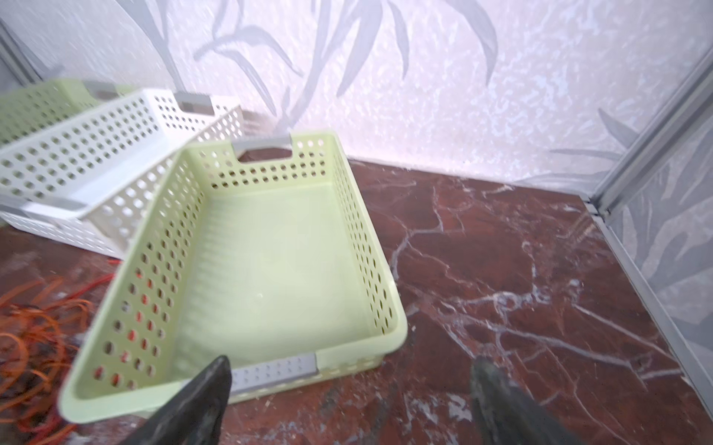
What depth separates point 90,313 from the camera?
0.265m

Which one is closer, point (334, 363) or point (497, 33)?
point (334, 363)

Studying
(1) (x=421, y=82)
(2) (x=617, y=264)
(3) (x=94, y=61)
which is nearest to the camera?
(2) (x=617, y=264)

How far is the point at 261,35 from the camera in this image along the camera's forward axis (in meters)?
0.418

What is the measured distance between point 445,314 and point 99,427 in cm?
31.5

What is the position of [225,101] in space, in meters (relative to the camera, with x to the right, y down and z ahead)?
(-0.216, -0.203, 0.444)

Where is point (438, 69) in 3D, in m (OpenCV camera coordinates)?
(0.140, -0.222, 0.386)

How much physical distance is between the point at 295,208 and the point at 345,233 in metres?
0.088

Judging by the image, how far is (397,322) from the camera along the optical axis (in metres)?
0.174

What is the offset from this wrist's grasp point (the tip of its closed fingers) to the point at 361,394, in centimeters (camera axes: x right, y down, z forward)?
(1.3, 8.7, 12.2)

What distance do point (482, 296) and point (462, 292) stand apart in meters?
0.023

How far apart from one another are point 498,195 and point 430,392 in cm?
30.8

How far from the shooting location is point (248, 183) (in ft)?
1.259

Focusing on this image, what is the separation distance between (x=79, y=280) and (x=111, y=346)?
7.28 inches

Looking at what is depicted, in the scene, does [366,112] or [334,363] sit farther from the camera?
[366,112]

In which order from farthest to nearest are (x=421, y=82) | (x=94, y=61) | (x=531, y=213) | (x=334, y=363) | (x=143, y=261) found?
(x=94, y=61) > (x=421, y=82) > (x=531, y=213) > (x=143, y=261) > (x=334, y=363)

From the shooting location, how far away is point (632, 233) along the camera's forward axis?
0.387 meters

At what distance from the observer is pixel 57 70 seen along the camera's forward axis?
0.563 m

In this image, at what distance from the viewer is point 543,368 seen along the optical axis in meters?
0.233

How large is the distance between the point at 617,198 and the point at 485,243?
272 millimetres

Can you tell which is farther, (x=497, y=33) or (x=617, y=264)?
(x=497, y=33)

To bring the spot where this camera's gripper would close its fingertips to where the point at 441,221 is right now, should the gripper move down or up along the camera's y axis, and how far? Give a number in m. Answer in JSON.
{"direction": "up", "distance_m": 0.053}

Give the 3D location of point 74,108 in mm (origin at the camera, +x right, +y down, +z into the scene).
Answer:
(-583, -232, 537)

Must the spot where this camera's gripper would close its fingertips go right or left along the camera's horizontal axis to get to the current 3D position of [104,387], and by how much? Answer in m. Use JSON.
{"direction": "left", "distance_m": 0.157}

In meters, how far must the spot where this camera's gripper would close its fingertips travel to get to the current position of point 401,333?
0.087

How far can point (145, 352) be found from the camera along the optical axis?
0.205 meters

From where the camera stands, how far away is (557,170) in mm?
431
